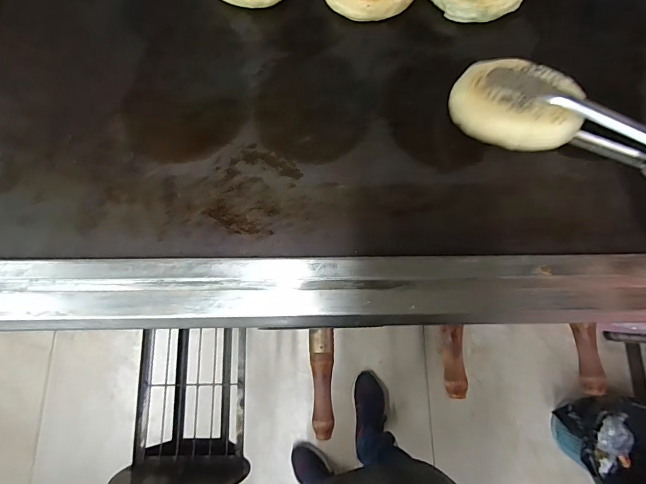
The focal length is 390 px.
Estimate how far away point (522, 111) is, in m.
0.375
